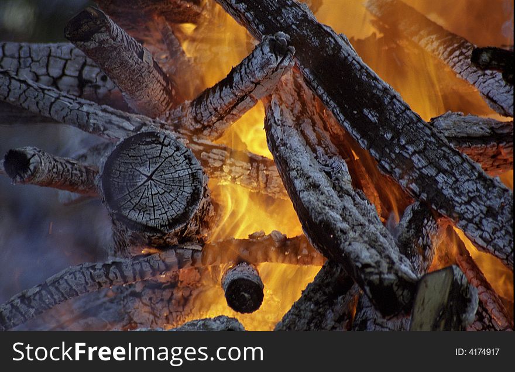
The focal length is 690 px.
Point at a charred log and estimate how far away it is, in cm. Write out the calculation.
Location: (123, 61)
Edge pixels: (76, 16), (170, 108)
Apparent size = sqrt((170 - 76)**2 + (108 - 16)**2) = 132 px
True size ~ 20.9 cm
Distance from the camera = focal length * true size / apparent size = 690 * 20.9 / 132 = 109.2 cm
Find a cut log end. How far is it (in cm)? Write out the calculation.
Location: (243, 288)
Edge pixels: (237, 264), (249, 312)
Apparent size = sqrt((249 - 237)**2 + (312 - 264)**2) = 49 px
True size ~ 7.1 cm
Distance from the camera = focal length * true size / apparent size = 690 * 7.1 / 49 = 100.0 cm
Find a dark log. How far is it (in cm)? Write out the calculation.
Location: (333, 200)
Edge pixels: (273, 95), (398, 310)
Apparent size = sqrt((398 - 273)**2 + (310 - 95)**2) = 249 px
True size ~ 34.1 cm
Distance from the camera = focal length * true size / apparent size = 690 * 34.1 / 249 = 94.5 cm
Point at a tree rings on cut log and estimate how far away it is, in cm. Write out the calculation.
Location: (152, 188)
Edge pixels: (150, 131), (154, 245)
Apparent size = sqrt((154 - 150)**2 + (245 - 131)**2) = 114 px
True size ~ 16.1 cm
Distance from the camera = focal length * true size / apparent size = 690 * 16.1 / 114 = 97.4 cm
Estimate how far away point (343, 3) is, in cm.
129.7
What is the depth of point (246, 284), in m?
0.983
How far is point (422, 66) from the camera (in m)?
1.279
